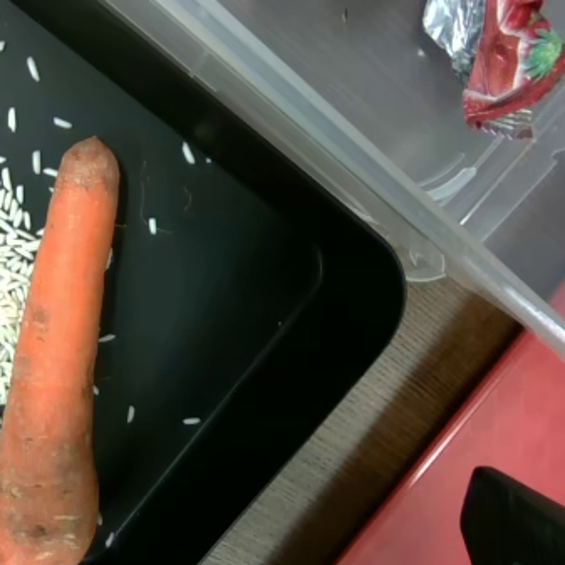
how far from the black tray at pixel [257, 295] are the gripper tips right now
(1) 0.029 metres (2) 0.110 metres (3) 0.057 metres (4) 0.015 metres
2
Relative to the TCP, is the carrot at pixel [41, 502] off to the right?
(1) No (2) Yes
1
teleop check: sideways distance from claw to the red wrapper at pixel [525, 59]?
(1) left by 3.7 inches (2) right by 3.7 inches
2
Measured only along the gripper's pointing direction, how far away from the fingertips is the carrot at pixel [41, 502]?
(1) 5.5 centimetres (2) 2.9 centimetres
1
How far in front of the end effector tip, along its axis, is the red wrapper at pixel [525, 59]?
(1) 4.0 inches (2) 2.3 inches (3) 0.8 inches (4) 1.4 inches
1
